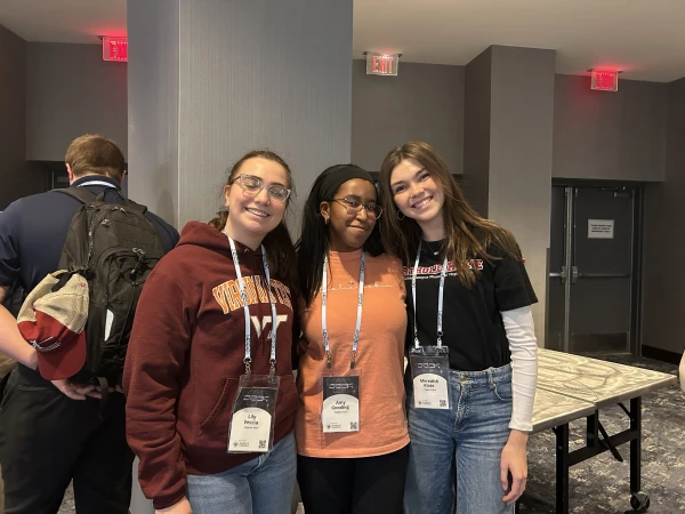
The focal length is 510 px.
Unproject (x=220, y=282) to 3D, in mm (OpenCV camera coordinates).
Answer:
(-274, 58, 1143)

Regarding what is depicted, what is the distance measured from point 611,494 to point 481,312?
207 centimetres

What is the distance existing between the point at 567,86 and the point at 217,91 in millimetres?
4662

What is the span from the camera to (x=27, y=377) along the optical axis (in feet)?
4.44

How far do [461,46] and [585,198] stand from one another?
2.34m

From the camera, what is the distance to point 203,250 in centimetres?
117

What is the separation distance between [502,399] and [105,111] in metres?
4.34

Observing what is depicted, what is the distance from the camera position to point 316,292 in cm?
133

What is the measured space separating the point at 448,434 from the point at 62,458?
3.43ft

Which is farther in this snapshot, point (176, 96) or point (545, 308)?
point (545, 308)

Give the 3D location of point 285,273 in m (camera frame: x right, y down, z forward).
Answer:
(-0.15, 0.04, 1.31)

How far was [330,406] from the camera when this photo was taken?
1.25 metres

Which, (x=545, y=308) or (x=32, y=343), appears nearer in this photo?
(x=32, y=343)

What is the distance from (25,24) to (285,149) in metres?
3.46

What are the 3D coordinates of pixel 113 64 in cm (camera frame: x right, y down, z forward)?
(-201, -169, 444)

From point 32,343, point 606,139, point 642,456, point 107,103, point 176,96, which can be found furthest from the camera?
point 606,139

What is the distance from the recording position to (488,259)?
1.32 metres

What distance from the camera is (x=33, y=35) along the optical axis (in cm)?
421

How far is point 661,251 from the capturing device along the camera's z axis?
5.55m

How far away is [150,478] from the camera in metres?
1.05

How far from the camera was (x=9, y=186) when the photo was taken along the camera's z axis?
4.16 m

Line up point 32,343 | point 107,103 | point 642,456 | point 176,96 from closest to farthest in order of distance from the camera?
1. point 32,343
2. point 176,96
3. point 642,456
4. point 107,103

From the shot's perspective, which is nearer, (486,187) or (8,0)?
(8,0)
